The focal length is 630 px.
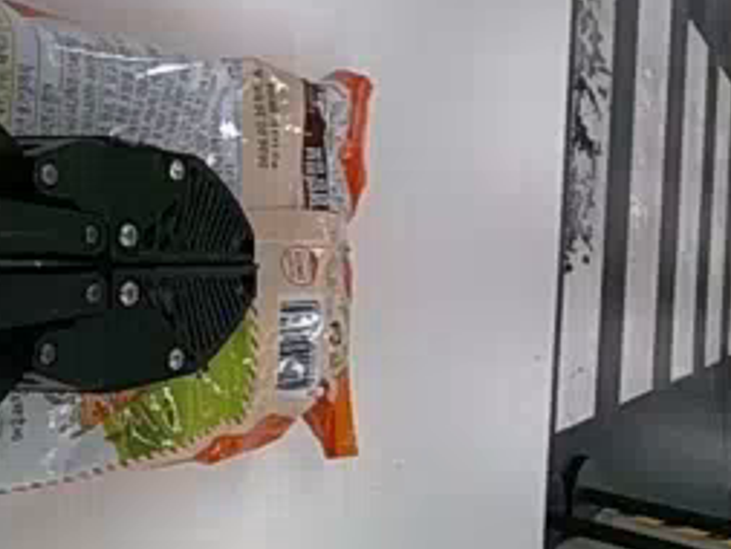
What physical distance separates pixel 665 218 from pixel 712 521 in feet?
5.85

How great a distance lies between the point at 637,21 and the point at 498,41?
2892 millimetres

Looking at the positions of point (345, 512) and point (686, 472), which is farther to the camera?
point (686, 472)

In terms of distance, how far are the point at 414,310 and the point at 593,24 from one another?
8.223 ft

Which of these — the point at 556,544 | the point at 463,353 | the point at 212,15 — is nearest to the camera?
the point at 212,15

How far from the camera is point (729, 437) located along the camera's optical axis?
5243 millimetres

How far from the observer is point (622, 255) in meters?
2.84

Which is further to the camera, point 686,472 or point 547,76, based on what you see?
point 686,472

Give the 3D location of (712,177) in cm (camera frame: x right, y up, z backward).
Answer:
(251.5, 70.5, -425.3)

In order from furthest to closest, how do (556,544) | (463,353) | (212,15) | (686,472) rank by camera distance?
(686,472) > (556,544) > (463,353) > (212,15)

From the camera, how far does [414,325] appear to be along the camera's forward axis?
1.292 ft

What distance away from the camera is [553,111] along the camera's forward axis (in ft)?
1.74

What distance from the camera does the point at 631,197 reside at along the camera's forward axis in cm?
290.7

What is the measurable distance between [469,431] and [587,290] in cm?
227.4

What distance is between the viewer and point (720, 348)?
4.75 meters

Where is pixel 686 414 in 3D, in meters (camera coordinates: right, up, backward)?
(2.130, -0.938, -3.949)

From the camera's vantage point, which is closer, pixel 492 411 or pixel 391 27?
pixel 391 27

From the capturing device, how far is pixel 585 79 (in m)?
2.43

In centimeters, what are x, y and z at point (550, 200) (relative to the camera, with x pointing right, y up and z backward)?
(16.1, 6.4, -53.1)

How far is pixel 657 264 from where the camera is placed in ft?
10.80

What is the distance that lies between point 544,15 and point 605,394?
8.407 ft

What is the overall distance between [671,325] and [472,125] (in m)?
3.59

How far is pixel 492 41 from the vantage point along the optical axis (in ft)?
1.50
